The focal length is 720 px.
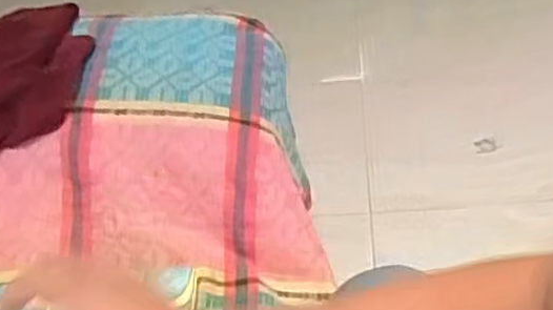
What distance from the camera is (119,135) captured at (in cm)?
68.7

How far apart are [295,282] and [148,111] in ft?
0.696

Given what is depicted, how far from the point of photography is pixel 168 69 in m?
0.721

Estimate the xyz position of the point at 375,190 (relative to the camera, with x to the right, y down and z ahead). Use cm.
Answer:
(18.6, 6.7, 133.2)

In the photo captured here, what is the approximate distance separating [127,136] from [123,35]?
13.3 cm

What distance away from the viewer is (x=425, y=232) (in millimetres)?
1298

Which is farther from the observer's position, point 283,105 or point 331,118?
point 331,118

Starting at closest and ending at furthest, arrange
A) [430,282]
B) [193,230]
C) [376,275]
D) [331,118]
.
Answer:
[430,282] → [376,275] → [193,230] → [331,118]

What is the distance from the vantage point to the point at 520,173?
1.330 m

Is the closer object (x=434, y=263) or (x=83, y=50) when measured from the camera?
(x=83, y=50)

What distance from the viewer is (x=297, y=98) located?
1.422m

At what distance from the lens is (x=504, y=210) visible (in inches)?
51.81

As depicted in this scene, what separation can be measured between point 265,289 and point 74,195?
0.650 ft

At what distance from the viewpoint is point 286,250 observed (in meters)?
0.673

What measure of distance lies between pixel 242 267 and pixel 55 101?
0.778 feet

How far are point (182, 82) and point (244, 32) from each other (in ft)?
0.327

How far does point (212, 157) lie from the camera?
0.680 m

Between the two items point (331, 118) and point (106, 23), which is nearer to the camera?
point (106, 23)

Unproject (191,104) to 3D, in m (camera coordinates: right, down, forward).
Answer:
(-0.081, -0.049, 0.706)

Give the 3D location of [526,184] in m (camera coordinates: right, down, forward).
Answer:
(0.474, 0.056, 1.331)

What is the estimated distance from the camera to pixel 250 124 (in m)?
0.702

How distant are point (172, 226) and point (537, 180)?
887 mm

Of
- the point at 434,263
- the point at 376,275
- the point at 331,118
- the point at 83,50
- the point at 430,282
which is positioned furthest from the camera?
the point at 331,118
